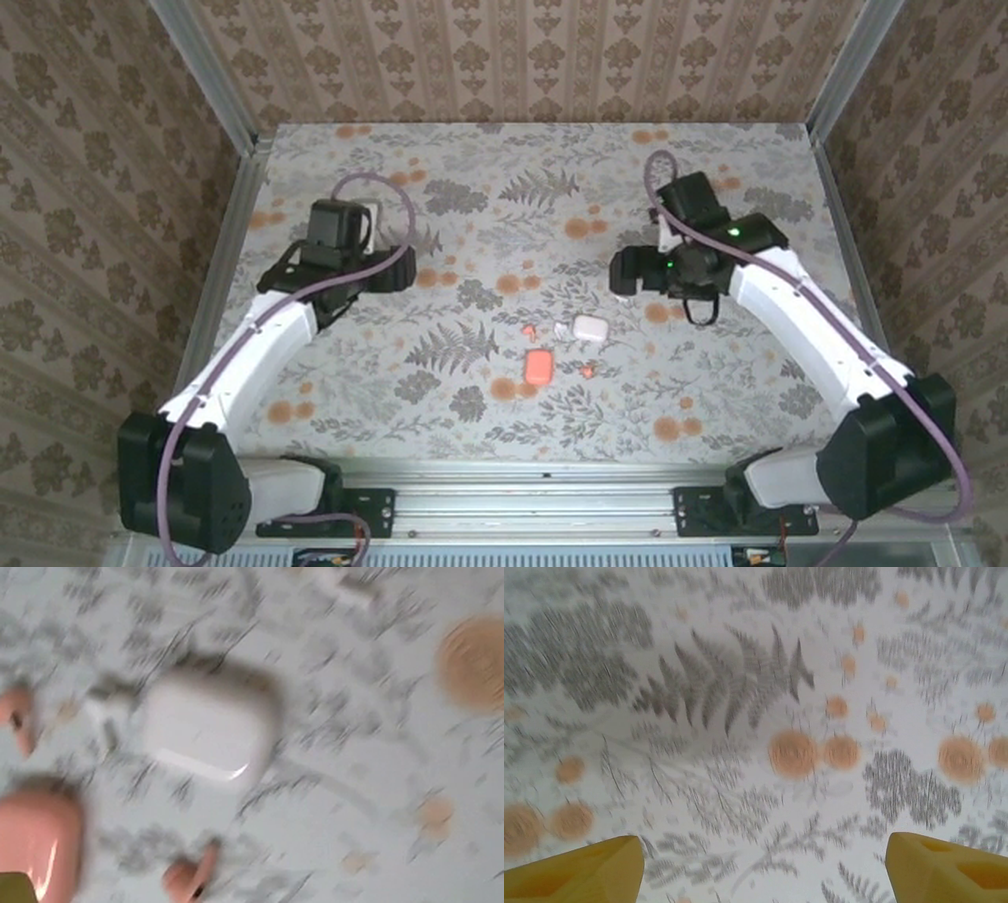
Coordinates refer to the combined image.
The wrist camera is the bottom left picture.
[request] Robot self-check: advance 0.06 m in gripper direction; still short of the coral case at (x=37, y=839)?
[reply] yep
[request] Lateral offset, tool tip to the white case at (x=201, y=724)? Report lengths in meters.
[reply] That's 0.038 m to the left.
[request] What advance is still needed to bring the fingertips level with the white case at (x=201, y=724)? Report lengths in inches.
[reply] Around 5.7 in forward.
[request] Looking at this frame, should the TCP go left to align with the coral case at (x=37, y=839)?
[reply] yep
